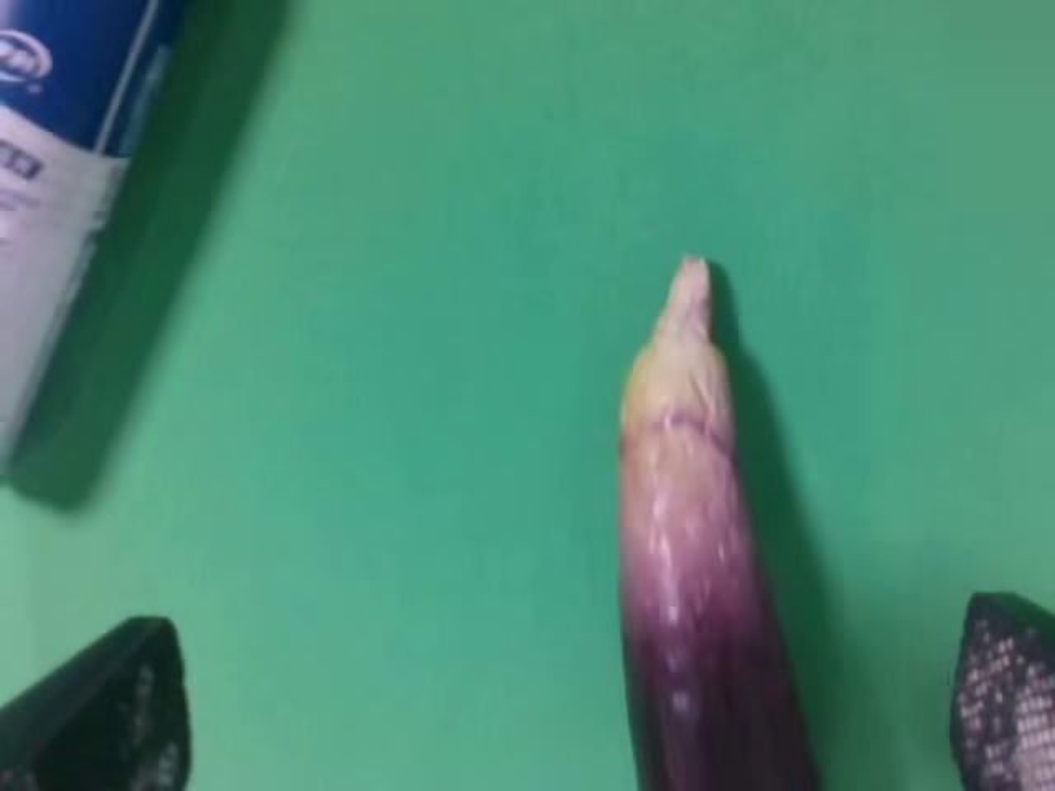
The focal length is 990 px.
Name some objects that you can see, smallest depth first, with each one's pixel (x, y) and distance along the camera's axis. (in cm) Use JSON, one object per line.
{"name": "purple eggplant", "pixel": [714, 701], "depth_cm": 20.9}
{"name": "blue and white can", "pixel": [79, 79], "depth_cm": 21.7}

